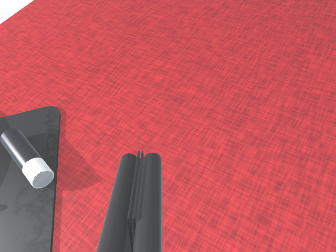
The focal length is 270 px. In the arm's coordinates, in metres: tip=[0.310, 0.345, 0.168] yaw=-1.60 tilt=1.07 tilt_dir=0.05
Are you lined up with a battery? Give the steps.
Battery: pixel (27, 158)
Spot straight below the gripper: (175, 237)
Gap right in the picture: about -0.118 m
Gap up in the picture: about 0.064 m
Picture right, in the arm's axes = (cos(yaw), sin(yaw)) = (cos(-1.60), sin(-1.60)) = (-0.029, -1.000)
Picture up, in the arm's axes = (-sin(yaw), cos(yaw)) = (1.000, -0.029)
Move = gap right * picture right + gap up * picture up = -0.118 * (-0.029, -1.000) + 0.064 * (1.000, -0.029) = (0.067, 0.116) m
Goal = tip + move = (0.310, 0.345) + (0.067, 0.116) = (0.377, 0.461) m
Length of the move = sqrt(0.067^2 + 0.116^2) = 0.134 m
Lined up (within 0.02 m)? 0.134 >= 0.02, so no
